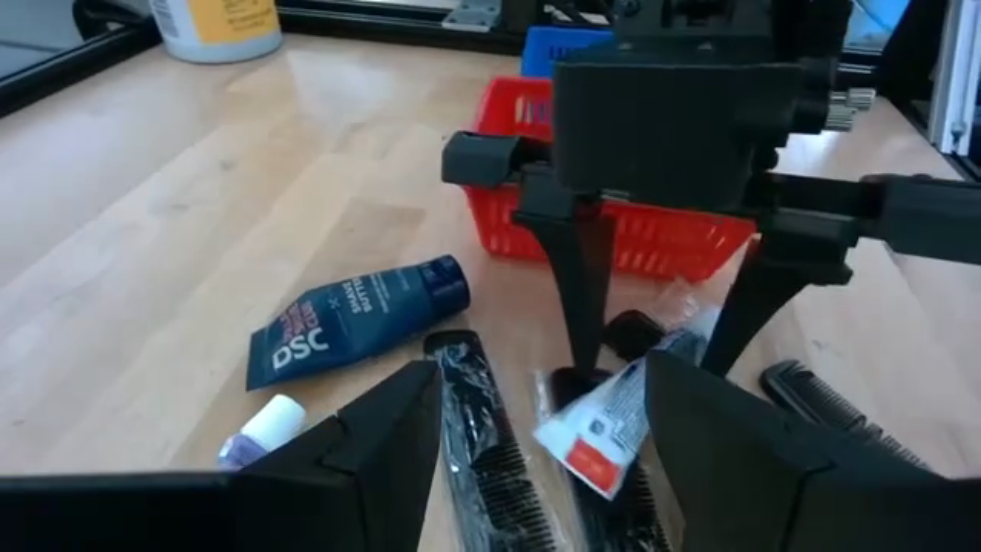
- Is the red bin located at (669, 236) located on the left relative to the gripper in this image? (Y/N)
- N
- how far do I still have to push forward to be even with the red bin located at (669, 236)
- Counting only the direction the gripper points, the red bin located at (669, 236) is ahead of the jaw tips by 14.4 centimetres.
